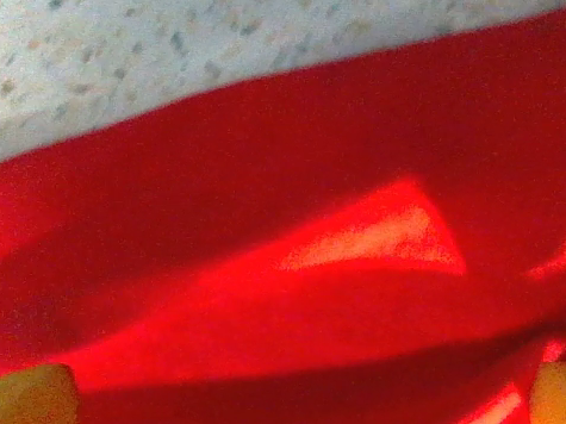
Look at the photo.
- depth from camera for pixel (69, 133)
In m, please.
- Estimated at 0.103 metres.
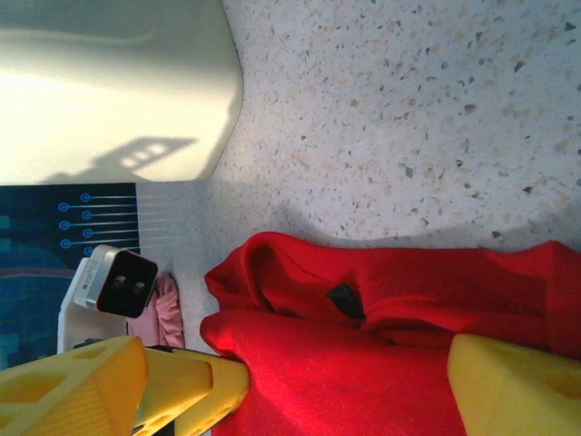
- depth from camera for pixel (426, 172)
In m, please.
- Estimated at 0.119 metres.
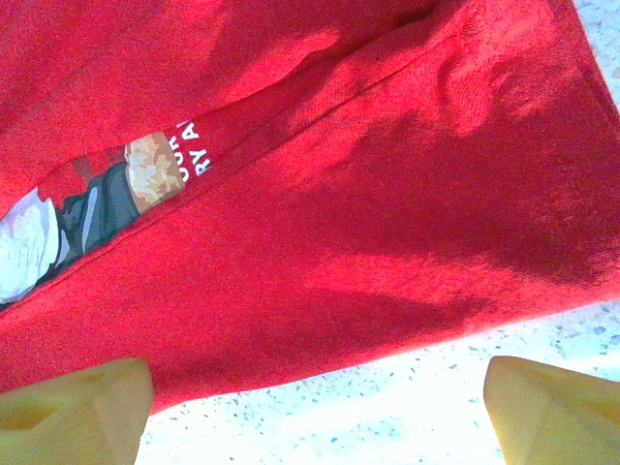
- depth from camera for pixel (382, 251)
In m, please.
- Estimated at 0.142 metres.
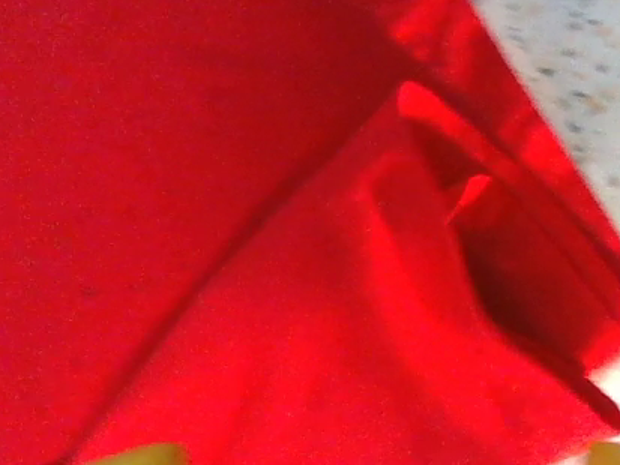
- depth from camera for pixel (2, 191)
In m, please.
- Estimated at 0.194 metres.
